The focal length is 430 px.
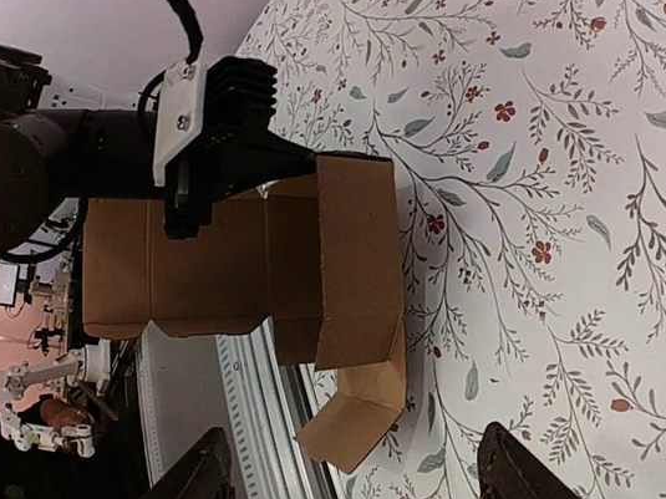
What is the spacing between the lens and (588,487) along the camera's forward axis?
180mm

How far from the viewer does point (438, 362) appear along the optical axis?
0.280m

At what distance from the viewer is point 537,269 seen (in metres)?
0.235

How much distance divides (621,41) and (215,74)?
241mm

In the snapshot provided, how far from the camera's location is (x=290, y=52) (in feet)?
1.794

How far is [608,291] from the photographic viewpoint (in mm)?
198

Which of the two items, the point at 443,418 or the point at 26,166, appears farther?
the point at 443,418

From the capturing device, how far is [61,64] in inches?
26.83

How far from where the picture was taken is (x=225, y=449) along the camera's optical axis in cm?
9.5

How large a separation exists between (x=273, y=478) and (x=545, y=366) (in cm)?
31.3

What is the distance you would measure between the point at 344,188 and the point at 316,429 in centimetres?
18.9

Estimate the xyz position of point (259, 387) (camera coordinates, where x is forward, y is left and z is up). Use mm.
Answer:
(450, 81, -153)

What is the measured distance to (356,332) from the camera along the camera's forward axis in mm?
261

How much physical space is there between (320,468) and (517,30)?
403 millimetres

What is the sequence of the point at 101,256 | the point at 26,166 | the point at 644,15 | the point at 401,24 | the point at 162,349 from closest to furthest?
the point at 26,166 < the point at 644,15 < the point at 101,256 < the point at 401,24 < the point at 162,349

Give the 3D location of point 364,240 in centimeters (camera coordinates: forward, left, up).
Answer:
(25.6, -1.9, 0.5)

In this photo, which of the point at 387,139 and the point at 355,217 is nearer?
the point at 355,217

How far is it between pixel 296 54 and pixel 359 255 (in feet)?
1.276

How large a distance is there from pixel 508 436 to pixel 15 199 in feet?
0.654

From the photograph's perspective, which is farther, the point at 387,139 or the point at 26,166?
the point at 387,139

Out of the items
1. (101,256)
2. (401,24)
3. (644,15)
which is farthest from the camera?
(401,24)

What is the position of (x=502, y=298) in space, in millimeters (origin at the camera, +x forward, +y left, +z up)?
(251, -106, -31)

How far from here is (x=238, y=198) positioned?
1.016ft
